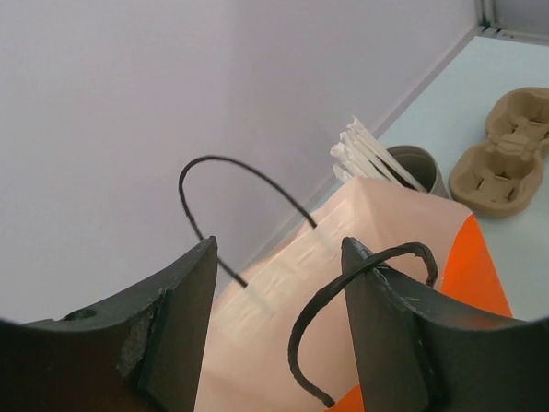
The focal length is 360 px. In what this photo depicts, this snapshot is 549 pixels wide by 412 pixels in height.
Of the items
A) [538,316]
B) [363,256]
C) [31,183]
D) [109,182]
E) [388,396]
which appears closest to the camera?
[388,396]

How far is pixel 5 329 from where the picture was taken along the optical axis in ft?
0.134

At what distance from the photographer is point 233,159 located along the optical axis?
1.982 feet

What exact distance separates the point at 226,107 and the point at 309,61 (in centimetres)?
16.4

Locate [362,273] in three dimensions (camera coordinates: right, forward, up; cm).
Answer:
(2.7, 11.0, -2.1)

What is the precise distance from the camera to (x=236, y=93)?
0.552 metres

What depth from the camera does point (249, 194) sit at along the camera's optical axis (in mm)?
655

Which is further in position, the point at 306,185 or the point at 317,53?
the point at 306,185

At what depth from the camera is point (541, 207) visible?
49.3 cm

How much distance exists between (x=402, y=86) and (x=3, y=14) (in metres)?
0.653

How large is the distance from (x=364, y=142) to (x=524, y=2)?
51.3 centimetres

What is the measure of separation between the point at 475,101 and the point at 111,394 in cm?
73.5

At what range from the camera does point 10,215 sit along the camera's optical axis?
1.548 ft

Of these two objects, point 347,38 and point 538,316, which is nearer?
point 538,316

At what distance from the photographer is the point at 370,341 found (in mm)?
100

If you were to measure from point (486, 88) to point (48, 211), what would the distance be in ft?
2.448

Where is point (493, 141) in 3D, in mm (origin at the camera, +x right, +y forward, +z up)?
(323, 520, 95)

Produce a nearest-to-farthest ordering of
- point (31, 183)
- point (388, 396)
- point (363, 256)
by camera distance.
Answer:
point (388, 396)
point (363, 256)
point (31, 183)

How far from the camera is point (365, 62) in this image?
2.139ft

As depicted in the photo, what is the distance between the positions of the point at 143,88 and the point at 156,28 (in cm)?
7.8

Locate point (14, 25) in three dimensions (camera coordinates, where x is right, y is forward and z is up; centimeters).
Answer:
(-28.0, 38.9, 19.5)

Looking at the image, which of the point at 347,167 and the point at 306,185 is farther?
the point at 306,185

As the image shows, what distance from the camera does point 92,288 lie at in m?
0.582
